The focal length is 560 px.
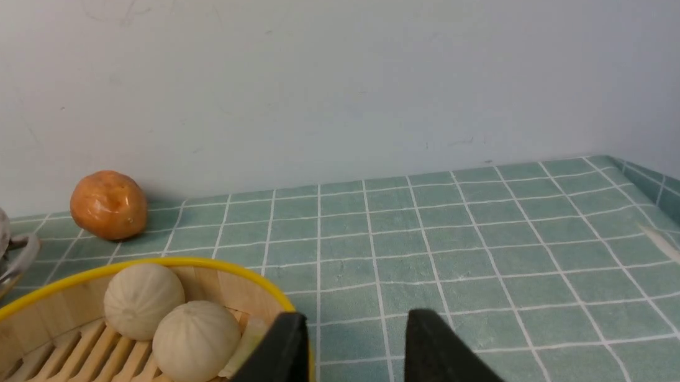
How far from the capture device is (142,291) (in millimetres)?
363

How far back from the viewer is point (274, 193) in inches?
24.14

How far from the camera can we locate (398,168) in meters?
0.624

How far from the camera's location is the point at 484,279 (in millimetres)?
449

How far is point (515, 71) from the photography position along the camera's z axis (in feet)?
1.895

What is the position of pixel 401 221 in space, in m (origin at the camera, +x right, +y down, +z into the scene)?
(0.059, 0.030, 0.539)

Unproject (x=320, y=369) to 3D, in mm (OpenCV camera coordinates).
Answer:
(-13, 121, 378)

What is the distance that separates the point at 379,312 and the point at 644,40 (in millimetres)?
391

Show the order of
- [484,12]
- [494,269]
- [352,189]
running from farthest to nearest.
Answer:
1. [352,189]
2. [484,12]
3. [494,269]

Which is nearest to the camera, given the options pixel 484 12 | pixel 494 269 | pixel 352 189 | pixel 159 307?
pixel 159 307

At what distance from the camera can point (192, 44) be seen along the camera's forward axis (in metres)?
0.549

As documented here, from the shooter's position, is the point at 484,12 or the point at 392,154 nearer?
the point at 484,12

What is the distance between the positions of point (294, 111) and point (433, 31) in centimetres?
16.0

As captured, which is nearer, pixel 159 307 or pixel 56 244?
pixel 159 307

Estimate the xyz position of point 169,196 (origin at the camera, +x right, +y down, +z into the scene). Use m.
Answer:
(-0.189, 0.006, 0.623)

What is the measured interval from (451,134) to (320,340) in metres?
0.298

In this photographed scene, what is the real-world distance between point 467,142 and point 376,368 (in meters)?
0.315

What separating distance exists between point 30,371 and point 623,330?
0.396 meters

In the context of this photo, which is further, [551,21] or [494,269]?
[551,21]

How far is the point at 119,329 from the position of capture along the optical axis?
1.196ft

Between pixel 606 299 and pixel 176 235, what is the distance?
383 mm

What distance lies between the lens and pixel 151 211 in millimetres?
602

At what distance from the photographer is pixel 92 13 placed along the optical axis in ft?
1.738
